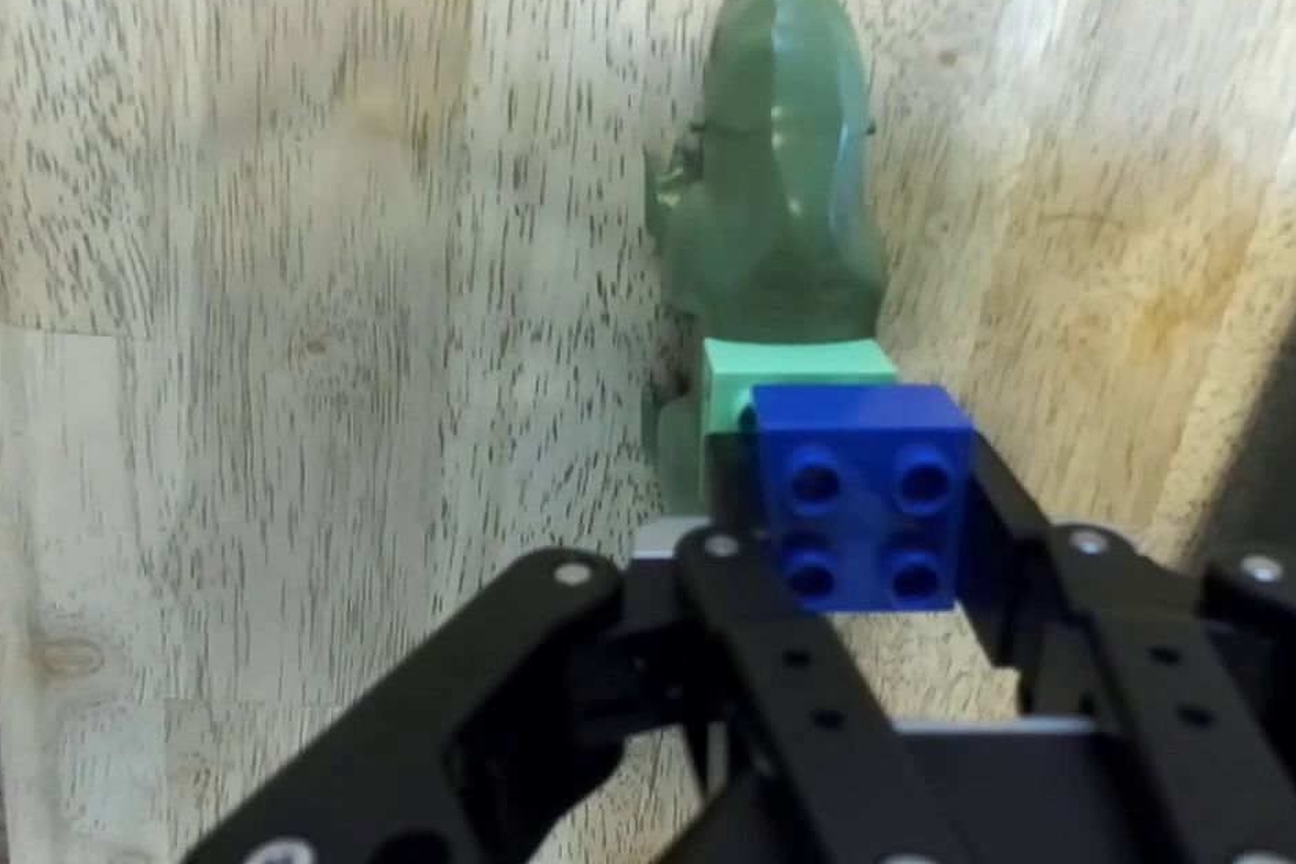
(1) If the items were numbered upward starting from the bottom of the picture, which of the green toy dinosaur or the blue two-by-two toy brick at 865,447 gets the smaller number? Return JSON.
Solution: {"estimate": "the blue two-by-two toy brick"}
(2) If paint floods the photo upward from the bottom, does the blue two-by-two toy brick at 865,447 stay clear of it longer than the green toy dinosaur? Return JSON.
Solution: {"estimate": "no"}
